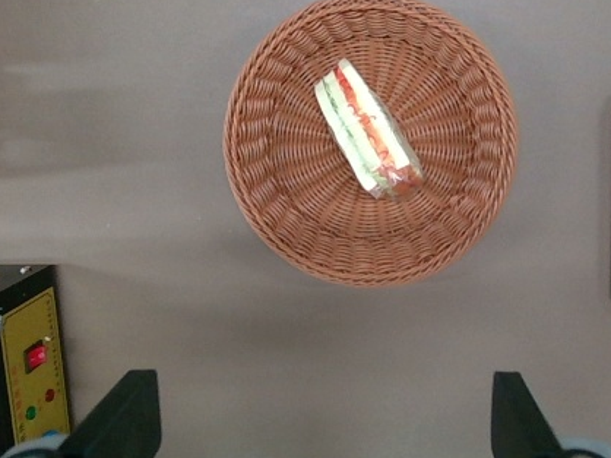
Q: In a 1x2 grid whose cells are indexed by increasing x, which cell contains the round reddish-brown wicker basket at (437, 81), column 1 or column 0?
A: column 1
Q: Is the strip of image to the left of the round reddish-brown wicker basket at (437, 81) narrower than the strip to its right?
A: no
